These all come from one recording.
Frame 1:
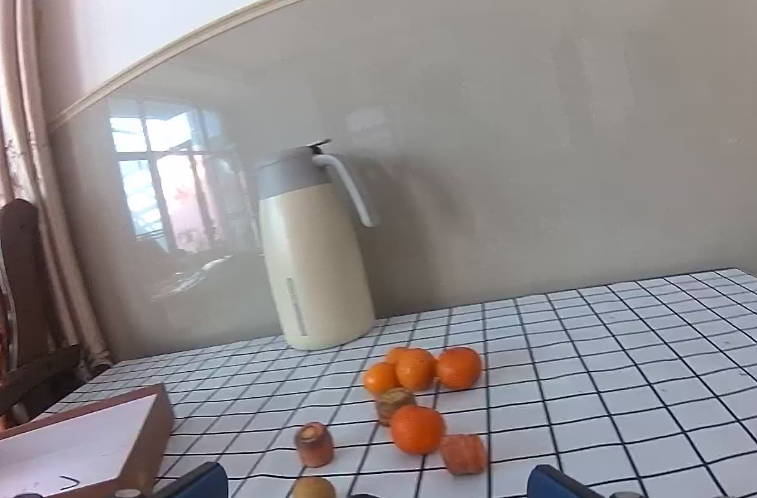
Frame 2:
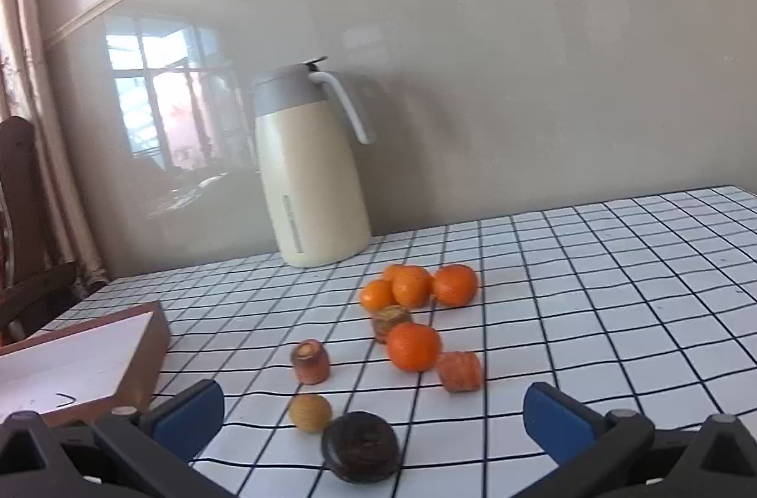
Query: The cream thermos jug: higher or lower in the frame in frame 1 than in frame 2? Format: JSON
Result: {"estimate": "lower"}
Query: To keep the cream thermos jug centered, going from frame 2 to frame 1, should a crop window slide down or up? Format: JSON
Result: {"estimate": "down"}
